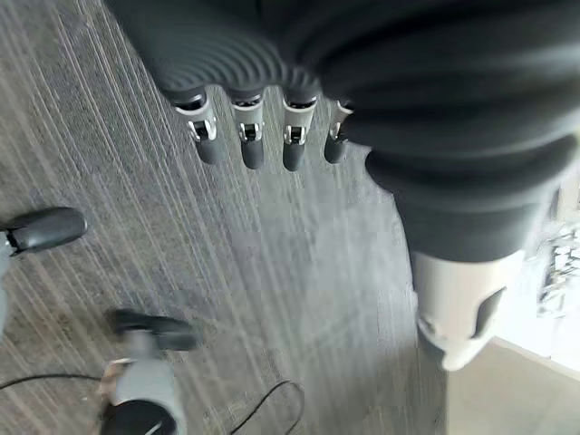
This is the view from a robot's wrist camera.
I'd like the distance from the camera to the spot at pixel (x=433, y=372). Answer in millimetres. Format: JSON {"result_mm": 1569}
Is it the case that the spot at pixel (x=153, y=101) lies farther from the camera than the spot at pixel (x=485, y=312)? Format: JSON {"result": true}
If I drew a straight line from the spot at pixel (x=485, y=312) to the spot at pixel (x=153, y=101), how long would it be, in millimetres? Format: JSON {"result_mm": 658}
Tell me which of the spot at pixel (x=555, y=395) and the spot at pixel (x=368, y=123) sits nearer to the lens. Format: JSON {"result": "spot at pixel (x=368, y=123)"}
